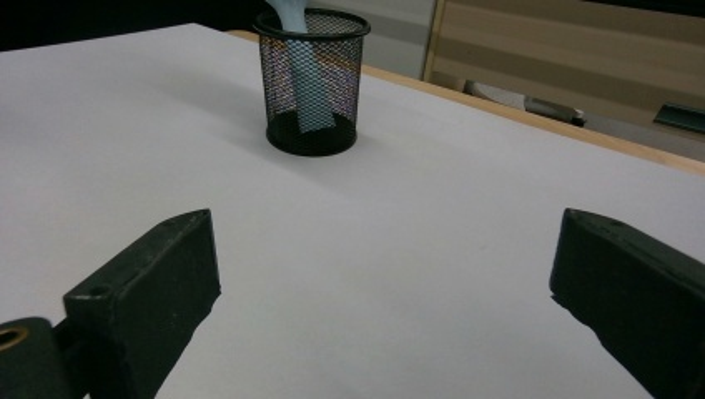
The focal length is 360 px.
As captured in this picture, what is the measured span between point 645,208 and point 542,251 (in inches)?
4.72

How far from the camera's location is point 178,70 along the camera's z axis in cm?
44.5

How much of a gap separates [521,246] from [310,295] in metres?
0.141

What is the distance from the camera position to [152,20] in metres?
0.963

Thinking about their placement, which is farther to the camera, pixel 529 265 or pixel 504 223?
pixel 504 223

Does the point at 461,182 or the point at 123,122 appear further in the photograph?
the point at 123,122

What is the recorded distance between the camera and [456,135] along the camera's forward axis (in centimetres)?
36.0

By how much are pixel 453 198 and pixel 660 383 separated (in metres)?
0.211

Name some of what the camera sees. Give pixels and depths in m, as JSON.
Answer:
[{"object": "brush handle", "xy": [306, 78], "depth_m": 0.267}]

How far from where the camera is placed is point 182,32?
579 mm

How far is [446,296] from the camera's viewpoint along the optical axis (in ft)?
0.652

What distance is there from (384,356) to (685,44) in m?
1.384

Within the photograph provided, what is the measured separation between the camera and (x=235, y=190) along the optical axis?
10.25 inches

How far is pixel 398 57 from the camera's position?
59.95 inches

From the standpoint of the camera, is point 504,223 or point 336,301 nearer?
point 336,301

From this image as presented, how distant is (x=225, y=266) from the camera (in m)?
0.204

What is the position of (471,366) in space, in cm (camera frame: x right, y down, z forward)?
(5.6, 7.8, 16.7)

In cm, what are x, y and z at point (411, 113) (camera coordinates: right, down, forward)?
(6.5, -9.3, 39.4)
